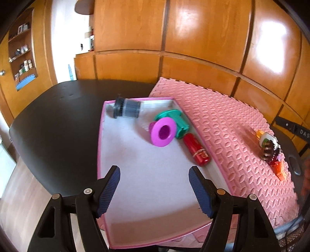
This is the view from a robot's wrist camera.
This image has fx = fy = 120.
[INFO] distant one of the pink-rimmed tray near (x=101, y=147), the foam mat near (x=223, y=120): the foam mat
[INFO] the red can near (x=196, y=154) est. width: 2.6cm
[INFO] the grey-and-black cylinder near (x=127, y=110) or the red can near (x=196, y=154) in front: the red can
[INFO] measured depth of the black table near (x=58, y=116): 33.0cm
